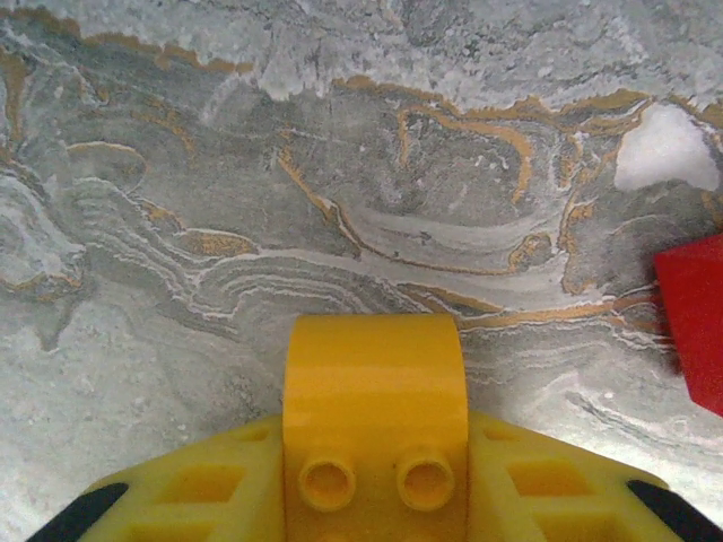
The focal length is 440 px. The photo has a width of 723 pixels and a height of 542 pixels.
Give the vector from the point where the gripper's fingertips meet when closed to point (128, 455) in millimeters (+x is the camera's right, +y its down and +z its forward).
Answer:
(-53, 5, 2)

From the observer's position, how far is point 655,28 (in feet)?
0.288

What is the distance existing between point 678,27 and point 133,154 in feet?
0.371

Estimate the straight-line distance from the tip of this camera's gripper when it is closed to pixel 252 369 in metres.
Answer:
0.029

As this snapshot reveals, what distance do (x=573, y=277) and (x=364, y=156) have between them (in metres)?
0.050

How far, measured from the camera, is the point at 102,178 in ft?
0.298

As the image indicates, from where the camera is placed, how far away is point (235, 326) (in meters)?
0.093

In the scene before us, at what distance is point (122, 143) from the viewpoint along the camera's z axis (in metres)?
0.090

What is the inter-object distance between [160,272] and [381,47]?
2.54 inches

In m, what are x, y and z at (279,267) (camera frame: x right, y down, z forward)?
(-0.018, -0.001, 0.092)

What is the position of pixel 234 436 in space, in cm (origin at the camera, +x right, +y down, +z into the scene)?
(-2.4, 2.9, 7.9)

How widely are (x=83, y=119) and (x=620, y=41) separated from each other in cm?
11.0

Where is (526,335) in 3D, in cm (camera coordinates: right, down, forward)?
(3.4, 1.3, 9.3)

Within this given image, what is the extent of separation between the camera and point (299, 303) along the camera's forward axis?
0.093m

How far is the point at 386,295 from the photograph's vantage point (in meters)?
0.092

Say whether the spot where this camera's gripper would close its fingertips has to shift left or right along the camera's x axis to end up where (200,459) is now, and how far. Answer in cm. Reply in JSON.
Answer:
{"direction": "left", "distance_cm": 2.8}

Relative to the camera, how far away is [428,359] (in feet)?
0.256

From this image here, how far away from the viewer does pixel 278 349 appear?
0.306 ft

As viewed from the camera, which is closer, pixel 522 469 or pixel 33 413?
pixel 522 469

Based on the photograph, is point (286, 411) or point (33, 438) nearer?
point (286, 411)

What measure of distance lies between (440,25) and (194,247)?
67 mm

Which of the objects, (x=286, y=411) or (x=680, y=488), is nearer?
(x=286, y=411)

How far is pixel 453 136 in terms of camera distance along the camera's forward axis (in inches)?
3.53
